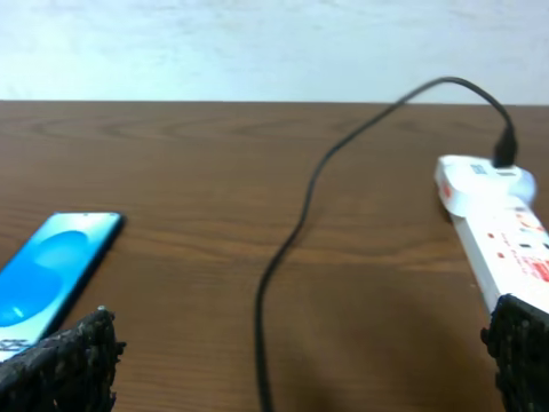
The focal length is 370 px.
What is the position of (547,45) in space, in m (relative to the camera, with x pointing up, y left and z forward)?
(0.225, -0.381, 0.494)

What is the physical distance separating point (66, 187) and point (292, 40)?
1.178 ft

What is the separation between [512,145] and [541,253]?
0.090 meters

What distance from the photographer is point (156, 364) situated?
24.9 cm

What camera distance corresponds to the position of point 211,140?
0.503 m

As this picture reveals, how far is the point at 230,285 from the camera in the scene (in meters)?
0.298

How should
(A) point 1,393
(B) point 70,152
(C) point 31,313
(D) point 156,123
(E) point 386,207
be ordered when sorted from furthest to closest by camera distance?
(D) point 156,123, (B) point 70,152, (E) point 386,207, (C) point 31,313, (A) point 1,393

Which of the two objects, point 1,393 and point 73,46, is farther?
point 73,46

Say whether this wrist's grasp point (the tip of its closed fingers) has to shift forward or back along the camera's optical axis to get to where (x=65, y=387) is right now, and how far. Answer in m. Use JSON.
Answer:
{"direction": "back", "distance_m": 0.018}

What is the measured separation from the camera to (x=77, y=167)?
1.518 ft

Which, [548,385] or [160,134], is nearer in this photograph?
[548,385]

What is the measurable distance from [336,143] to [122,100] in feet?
1.258

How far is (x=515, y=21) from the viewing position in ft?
1.583

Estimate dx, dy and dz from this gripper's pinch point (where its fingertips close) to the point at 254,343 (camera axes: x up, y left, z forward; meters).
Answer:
(-0.060, 0.018, 0.161)

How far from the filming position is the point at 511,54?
508 millimetres

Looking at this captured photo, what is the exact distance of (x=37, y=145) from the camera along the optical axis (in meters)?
0.517

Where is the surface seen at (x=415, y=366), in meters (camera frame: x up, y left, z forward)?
(-0.104, -0.091, 0.234)

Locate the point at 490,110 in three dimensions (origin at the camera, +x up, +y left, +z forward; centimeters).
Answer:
(14.2, -32.1, 53.3)

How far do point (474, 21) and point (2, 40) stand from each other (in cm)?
71.0

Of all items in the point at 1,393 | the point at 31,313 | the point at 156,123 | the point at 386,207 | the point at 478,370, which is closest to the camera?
the point at 1,393

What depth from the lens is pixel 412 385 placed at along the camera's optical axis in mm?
225

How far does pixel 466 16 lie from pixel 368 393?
0.501m

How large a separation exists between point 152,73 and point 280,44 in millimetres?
212

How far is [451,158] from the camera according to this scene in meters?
0.368

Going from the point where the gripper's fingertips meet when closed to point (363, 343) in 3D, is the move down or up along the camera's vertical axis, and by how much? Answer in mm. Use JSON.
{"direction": "down", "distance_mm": 59}

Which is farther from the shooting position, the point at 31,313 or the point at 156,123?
the point at 156,123

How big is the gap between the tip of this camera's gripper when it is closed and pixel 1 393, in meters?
0.059
